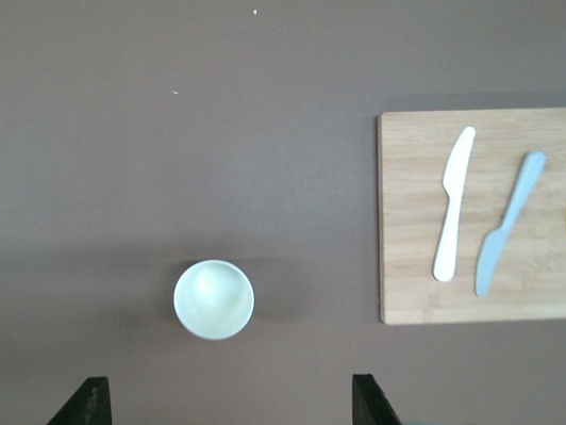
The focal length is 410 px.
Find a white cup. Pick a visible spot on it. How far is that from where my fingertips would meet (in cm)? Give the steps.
Where the fingertips would meet: pixel (230, 381), depth ~ 16.4 cm
White cup: pixel (214, 299), depth ~ 43.7 cm
Forward = object depth - fingertip depth = 43.7 - 16.4 = 27.3 cm
Right of the fingertips ~ -3.5 cm
Down from the fingertips ~ 1.2 cm
Total distance = sqrt(forward**2 + right**2 + down**2) = sqrt(27.3**2 + (-3.5)**2 + 1.2**2) = 27.5 cm
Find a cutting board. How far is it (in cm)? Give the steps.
Location: (545, 278)
Edges: (486, 110), (490, 320)
Size in pixels = sqrt((490 - 486)**2 + (320 - 110)**2) = 210 px
Physical size ~ 23.7 cm
Distance = focal length * physical size / size in pixels = 410 * 23.7 / 210 = 46.3 cm
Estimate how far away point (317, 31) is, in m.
0.46
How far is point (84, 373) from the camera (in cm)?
47.5
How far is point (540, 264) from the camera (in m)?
0.47
